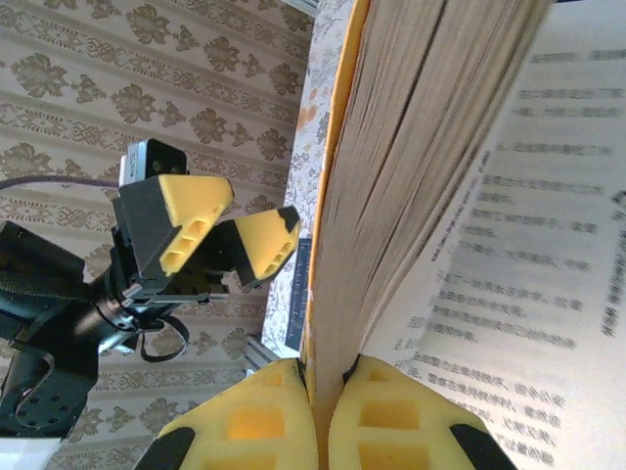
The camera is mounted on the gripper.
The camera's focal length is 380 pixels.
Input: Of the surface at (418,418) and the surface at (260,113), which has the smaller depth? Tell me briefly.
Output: Should be the surface at (418,418).
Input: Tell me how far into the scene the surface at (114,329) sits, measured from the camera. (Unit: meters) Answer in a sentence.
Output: I'd estimate 0.295 metres.
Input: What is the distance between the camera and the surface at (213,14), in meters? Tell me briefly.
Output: Estimated at 0.722 metres.
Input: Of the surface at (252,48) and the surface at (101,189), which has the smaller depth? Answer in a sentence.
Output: The surface at (101,189) is in front.
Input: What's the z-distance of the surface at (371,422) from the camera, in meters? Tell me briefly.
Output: Roughly 0.071 metres from the viewpoint.
